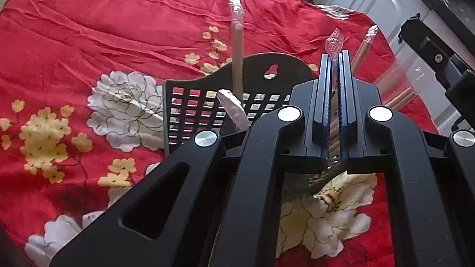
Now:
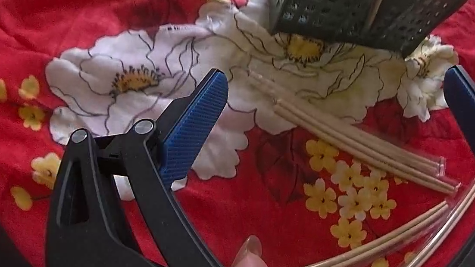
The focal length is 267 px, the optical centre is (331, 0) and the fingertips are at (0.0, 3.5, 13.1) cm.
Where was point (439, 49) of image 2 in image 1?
[349, 178]
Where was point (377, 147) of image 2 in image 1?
out of view
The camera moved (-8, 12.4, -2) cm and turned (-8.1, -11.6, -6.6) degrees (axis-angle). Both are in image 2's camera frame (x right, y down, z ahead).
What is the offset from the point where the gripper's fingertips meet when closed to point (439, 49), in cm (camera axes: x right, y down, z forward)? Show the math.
Same point in image 1: (349, 178)
Lens distortion: too large to triangulate
Depth by eye ≈ 32.8 cm
Right of the camera ≈ 14.2 cm
Down from the camera ≈ 6.4 cm
From the fingertips = (right, down, depth) - fingertips = (14.2, 6.4, 32.8) - (0.0, 3.5, 13.1) = (14.2, 2.9, 19.7) cm
Would closing now pinch that exact spot? no
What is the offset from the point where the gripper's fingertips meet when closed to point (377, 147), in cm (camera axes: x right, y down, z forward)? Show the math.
Same point in image 1: out of view, so can't triangulate
Depth by eye ≈ 19.4 cm
Right of the camera ≈ 3.8 cm
Down from the camera ≈ 12.2 cm
From the fingertips = (right, down, depth) - fingertips = (3.8, 12.2, 19.4) - (0.0, 3.5, 13.1) = (3.8, 8.7, 6.3) cm
Would closing now pinch that exact spot? no
